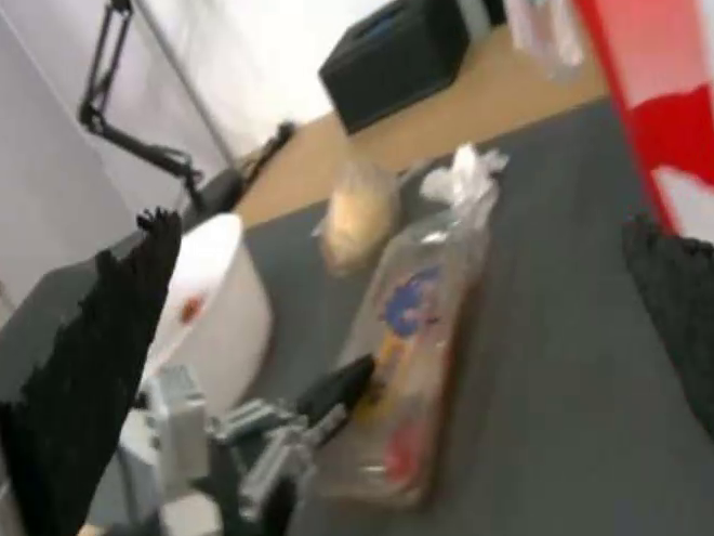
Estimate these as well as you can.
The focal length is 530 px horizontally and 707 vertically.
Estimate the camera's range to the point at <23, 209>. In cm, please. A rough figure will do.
About 121cm
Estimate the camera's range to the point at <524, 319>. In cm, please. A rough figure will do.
About 40cm
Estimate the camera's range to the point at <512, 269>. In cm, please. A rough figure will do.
About 44cm
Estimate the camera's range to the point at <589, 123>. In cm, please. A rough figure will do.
About 50cm
